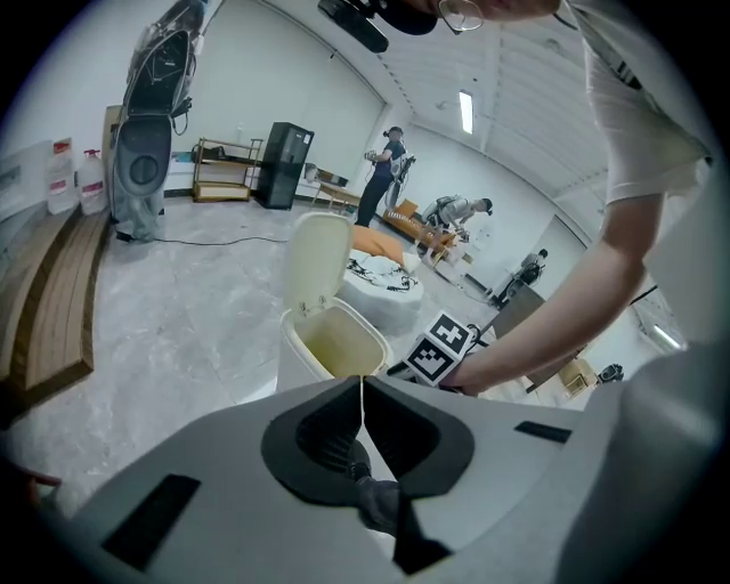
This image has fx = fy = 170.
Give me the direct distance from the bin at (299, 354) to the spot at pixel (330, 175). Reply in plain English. Somewhere around 12.6 feet.
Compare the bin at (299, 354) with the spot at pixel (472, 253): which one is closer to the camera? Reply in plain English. The bin at (299, 354), it seems.
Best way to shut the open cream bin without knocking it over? Push the raised lid down gently.
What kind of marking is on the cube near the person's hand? Black and white square fiducial-style patterns.
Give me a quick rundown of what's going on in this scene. It's a fisheye view of a large indoor room with a grey floor, pale walls and several people working in the background. A person leans in close on the right, with an arm reaching down near an open cream container. Shelving, a dark cabinet and some white bottles stand around the left side of the room.
